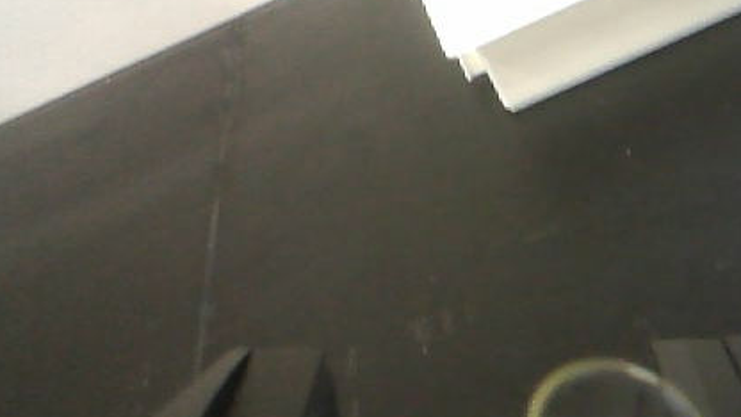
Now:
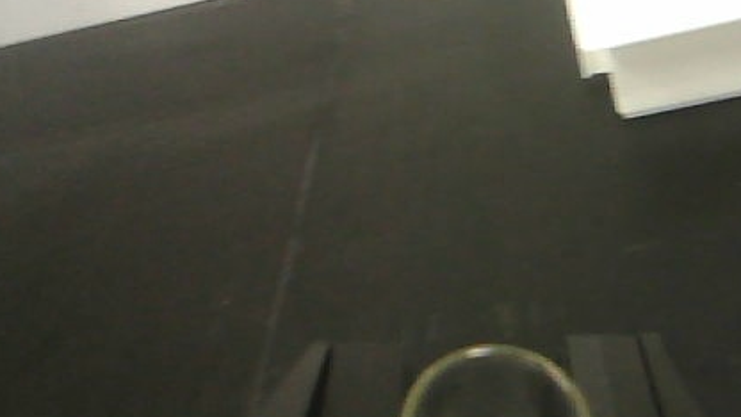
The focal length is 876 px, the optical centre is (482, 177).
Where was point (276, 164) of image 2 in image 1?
[182, 229]
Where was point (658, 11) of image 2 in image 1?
[510, 1]
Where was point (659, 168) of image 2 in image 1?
[549, 153]
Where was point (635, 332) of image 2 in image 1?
[544, 318]
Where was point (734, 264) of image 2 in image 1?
[629, 231]
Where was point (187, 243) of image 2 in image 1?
[102, 327]
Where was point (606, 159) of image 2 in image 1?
[498, 155]
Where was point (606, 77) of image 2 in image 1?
[487, 76]
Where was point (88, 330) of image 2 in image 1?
out of view
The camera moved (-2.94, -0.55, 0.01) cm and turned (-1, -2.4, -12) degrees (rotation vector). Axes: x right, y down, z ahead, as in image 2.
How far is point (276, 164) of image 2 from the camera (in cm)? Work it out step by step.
In image 1: (182, 229)
Lens distortion: small
Corrected for the turn = (182, 229) rotated by (1, 2.4, 12) degrees = (220, 154)
Shift in x = 220 - 276 = -56 px
Pixels from centre = 220 - 482 = -262 px
Depth = (focal length * move right - pixels from centre * move ahead) / shift = (876 * (-2.94) - (-262) * 0.01) / (-56) = (-2575.44 - (-2.62)) / (-56) = -2572.82 / (-56) = 45.9 cm
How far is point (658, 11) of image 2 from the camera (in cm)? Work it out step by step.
In image 1: (510, 1)
Lens distortion: small
Corrected for the turn = (510, 1) rotated by (1, 2.4, 12) degrees = (585, -2)
Shift in x = 585 - 658 = -73 px
Pixels from centre = 585 - 482 = 103 px
Depth = (focal length * move right - pixels from centre * move ahead) / shift = (876 * (-2.94) - 103 * 0.01) / (-73) = (-2575.44 - 1.03) / (-73) = -2576.47 / (-73) = 35.3 cm
